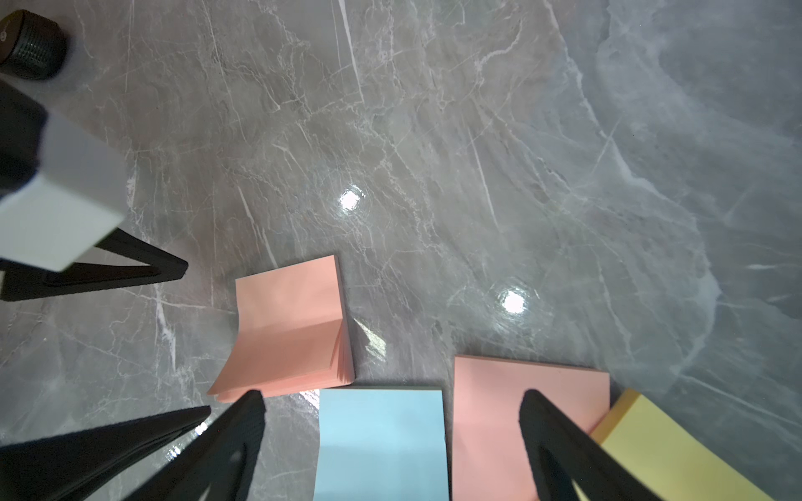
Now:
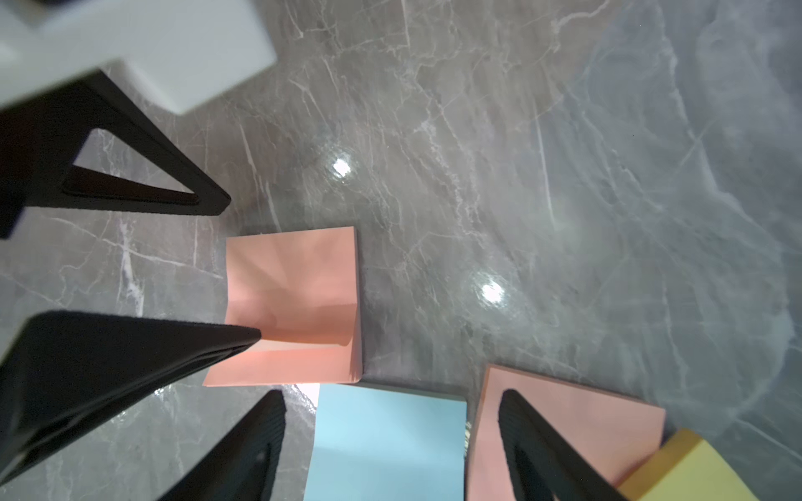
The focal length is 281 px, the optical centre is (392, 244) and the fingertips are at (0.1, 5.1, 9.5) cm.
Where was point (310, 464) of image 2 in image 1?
[318, 462]
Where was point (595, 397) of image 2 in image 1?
[550, 371]
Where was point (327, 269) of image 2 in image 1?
[316, 293]
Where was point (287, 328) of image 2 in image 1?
[286, 347]
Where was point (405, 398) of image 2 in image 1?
[391, 393]
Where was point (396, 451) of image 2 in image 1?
[388, 442]
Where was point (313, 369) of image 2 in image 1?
[309, 377]
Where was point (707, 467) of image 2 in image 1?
[648, 419]
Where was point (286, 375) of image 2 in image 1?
[288, 386]
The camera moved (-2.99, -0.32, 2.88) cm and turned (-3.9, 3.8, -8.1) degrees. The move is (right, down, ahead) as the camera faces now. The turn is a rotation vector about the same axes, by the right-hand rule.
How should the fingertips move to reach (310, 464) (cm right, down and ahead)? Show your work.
Match in image 1: (318, 462)
Lens distortion: small
Without the rotation = (318, 462) rotated by (3.9, -3.8, 8.1) degrees = (274, 424)
Parallax in y = 424 - 464 = -40 px
Pixels from centre = 424 - 244 = 180 px
Depth = (focal length · move down - pixels from centre · move ahead) / parallax = (281 · (-0.32) - 180 · 2.88) / (-40) = (-89.92 - 518.4) / (-40) = -608.32 / (-40) = 15.2 cm
Right of the camera ≈ -4.4 cm
Down from the camera ≈ 11.1 cm
From the fingertips = (right, down, depth) - fingertips = (-4.4, 11.1, 15.2) - (0.1, 5.1, 9.5) = (-4.5, 6.0, 5.7) cm
Between the fingers? no
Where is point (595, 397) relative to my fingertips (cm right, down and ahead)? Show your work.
Match in image 1: (550, 371)
Lens distortion: small
Without the rotation = (550, 371) rotated by (3.9, -3.8, 8.1) degrees = (505, 363)
Parallax in x = 505 - 595 = -90 px
Pixels from centre = 505 - 392 = 113 px
Depth = (focal length · move right - pixels from centre · move ahead) / parallax = (281 · (-2.99) - 113 · 2.88) / (-90) = (-840.19 - 325.44) / (-90) = -1165.63 / (-90) = 13.0 cm
Right of the camera ≈ 9.5 cm
Down from the camera ≈ 6.7 cm
From the fingertips = (right, down, depth) - fingertips = (9.5, 6.7, 13.0) - (0.1, 5.1, 9.5) = (9.4, 1.6, 3.5) cm
Between the fingers? no
